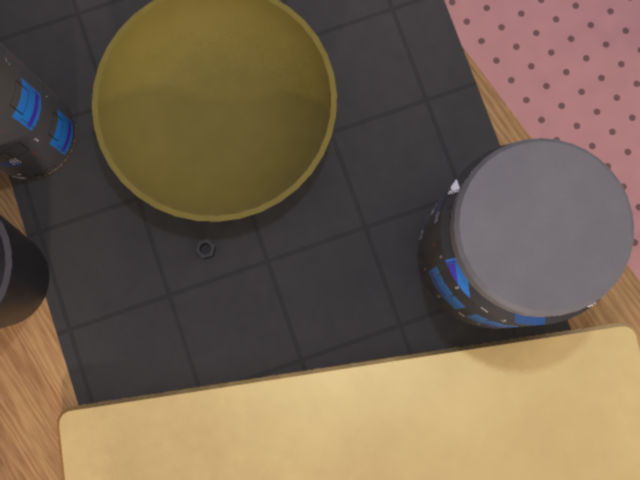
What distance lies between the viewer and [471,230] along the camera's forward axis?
0.342 m

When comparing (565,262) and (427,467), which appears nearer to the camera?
(565,262)

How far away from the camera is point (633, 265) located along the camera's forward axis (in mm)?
1316

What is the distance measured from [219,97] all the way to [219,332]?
133 mm

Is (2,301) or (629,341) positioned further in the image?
(629,341)

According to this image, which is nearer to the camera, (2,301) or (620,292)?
(2,301)

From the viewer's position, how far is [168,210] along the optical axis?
42.1 centimetres

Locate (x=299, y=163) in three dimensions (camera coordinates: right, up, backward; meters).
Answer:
(-0.011, 0.042, -0.441)

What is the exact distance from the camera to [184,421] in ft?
1.410

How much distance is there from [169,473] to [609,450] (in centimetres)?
23.3

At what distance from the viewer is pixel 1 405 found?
1.456 ft

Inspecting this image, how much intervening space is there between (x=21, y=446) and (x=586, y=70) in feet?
3.846

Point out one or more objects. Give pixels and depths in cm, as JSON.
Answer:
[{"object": "jar", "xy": [527, 236], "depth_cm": 34.1}]

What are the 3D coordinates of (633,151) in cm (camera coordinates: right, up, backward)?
(52.1, 14.7, -134.0)

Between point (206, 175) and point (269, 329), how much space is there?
94 millimetres

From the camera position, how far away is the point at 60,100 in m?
0.444

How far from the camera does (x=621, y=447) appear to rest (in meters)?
0.427

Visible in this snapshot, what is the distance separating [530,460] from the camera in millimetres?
426
